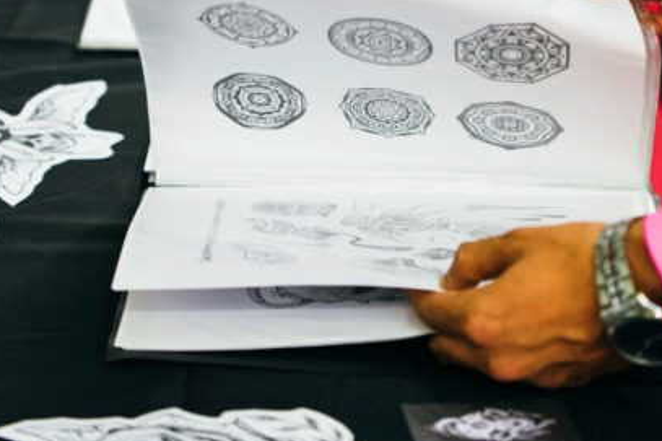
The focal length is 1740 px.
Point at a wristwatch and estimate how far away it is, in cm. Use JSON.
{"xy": [636, 310], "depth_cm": 90.1}
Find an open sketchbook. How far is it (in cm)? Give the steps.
Position in the image: (363, 145)
Opposite edges: (134, 218), (656, 62)
Apparent size = √((656 - 134)² + (218 - 62)²) = 545 px
True size ≈ 31.8 cm
Depth = focal length × true size / apparent size = 1740 × 31.8 / 545 = 101.5 cm
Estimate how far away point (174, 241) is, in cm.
97.4
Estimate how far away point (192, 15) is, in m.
1.004
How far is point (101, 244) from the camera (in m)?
1.017
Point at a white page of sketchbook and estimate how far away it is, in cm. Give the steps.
Position in the image: (332, 231)
Opposite edges: (122, 246), (649, 207)
Apparent size = √((649 - 122)² + (246 - 207)²) = 528 px
True size ≈ 30.2 cm
Depth = focal length × true size / apparent size = 1740 × 30.2 / 528 = 99.5 cm
